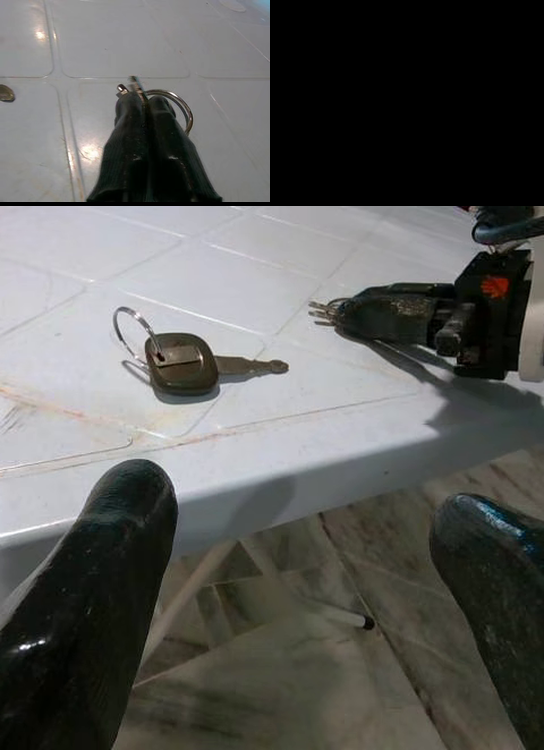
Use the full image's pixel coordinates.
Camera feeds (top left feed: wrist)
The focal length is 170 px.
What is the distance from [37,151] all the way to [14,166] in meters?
0.01

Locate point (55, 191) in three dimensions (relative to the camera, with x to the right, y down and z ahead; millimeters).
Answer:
(-36, 42, 77)

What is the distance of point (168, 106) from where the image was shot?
0.327ft

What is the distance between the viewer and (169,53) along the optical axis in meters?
0.16

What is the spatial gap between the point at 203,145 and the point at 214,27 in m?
0.17

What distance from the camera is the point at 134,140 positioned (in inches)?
2.54

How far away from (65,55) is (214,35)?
0.552 feet

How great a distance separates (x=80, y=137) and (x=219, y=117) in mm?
97

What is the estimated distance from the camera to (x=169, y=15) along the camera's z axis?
0.20 meters

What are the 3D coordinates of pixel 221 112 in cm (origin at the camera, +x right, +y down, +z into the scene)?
(6.6, 1.0, 12.8)

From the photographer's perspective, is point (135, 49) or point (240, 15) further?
point (240, 15)

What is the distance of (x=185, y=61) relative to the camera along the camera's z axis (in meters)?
0.16

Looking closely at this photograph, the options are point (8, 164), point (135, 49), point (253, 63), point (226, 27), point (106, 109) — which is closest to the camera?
point (8, 164)

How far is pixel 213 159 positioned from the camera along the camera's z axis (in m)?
0.10

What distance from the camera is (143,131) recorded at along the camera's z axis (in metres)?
0.07

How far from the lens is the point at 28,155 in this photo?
84mm

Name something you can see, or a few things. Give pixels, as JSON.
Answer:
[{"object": "key ring", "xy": [181, 108]}]

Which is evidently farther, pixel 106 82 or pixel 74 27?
pixel 74 27
